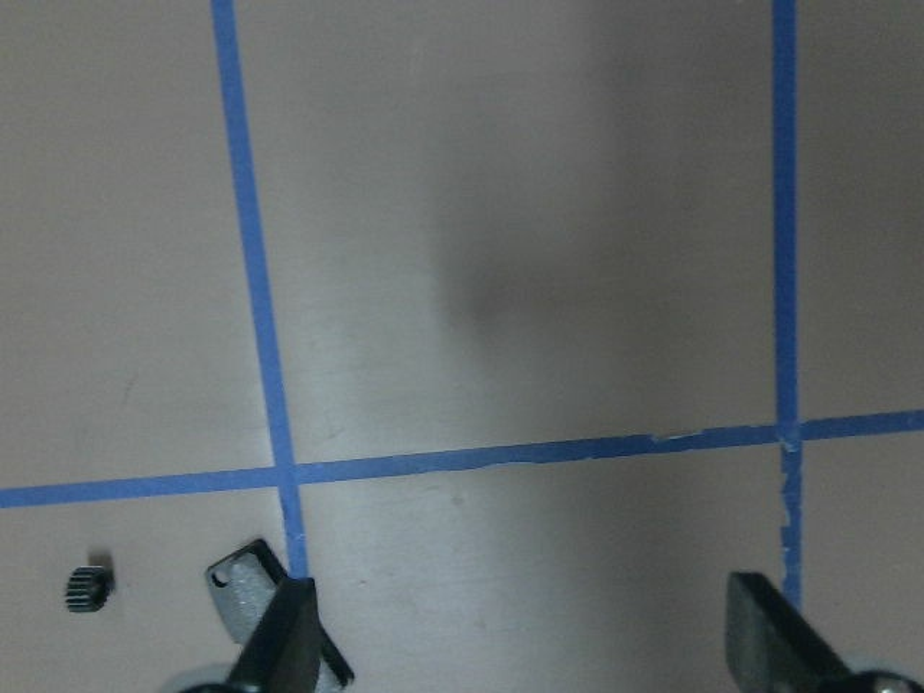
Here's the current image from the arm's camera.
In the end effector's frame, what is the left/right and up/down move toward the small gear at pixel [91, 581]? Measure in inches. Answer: 7.9 to the left / 3.0 down
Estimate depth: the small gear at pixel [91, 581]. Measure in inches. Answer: 13.1
